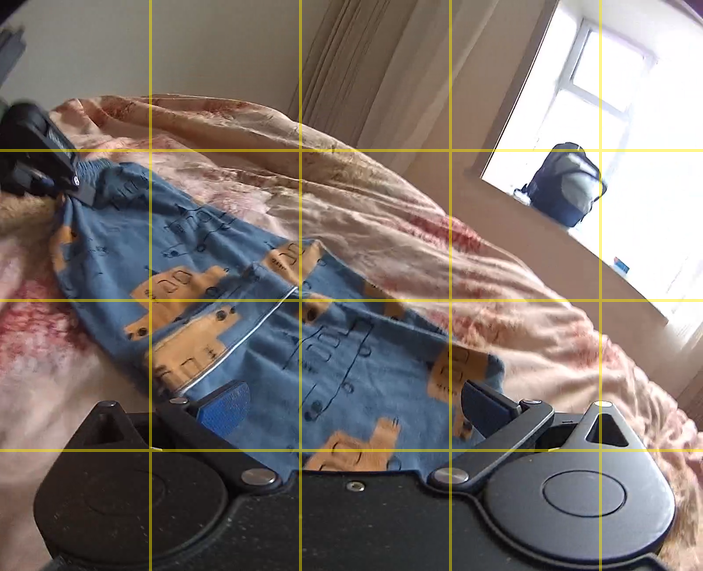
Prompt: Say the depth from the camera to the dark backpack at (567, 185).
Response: 1.28 metres.

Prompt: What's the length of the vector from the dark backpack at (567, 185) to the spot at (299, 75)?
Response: 1.80 metres.

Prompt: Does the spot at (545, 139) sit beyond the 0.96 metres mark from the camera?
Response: Yes.

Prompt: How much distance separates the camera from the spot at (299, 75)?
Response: 1.83 metres.

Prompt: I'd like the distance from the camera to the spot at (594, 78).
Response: 1.40 metres.

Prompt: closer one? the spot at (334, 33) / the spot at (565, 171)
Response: The spot at (565, 171).

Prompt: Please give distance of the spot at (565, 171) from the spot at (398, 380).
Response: 1.59 metres.

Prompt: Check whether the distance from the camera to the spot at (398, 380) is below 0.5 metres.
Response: Yes.

